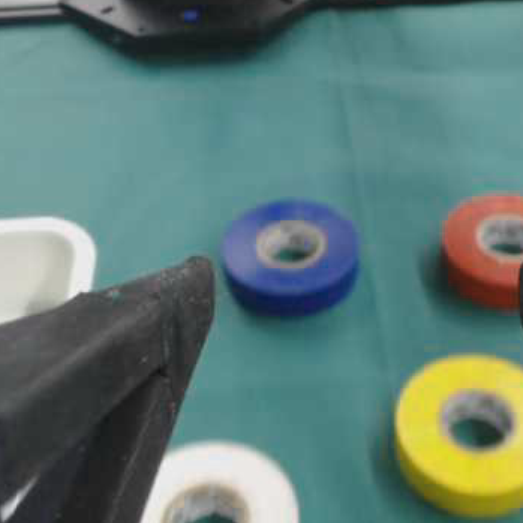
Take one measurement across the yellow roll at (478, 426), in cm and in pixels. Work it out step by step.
Actual size ≈ 7.8 cm
Opposite edges: (478, 355), (478, 517)
Size in the image = 517 - 355 = 162 px
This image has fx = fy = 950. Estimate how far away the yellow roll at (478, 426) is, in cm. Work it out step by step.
Depth = focal length * actual size / size in the image = 950 * 7.8 / 162 = 45.7 cm
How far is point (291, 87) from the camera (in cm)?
65.9
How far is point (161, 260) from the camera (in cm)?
53.1
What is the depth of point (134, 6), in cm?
69.2
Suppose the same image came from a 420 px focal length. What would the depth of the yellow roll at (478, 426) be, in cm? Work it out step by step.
Depth = focal length * actual size / size in the image = 420 * 7.8 / 162 = 20.2 cm
